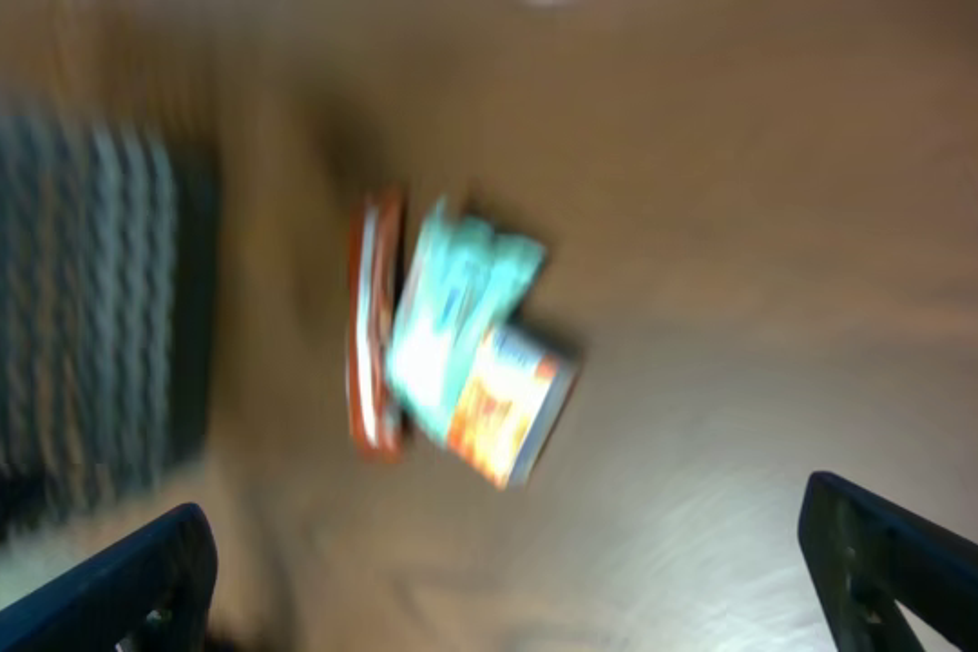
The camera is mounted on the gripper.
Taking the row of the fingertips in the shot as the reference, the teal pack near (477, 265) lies above it.
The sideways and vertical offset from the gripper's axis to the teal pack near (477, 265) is 0.8 cm to the left and 3.6 cm down.
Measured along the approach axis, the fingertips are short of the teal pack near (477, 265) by 24.0 cm.
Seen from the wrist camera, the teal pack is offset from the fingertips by 0.8 cm to the left.
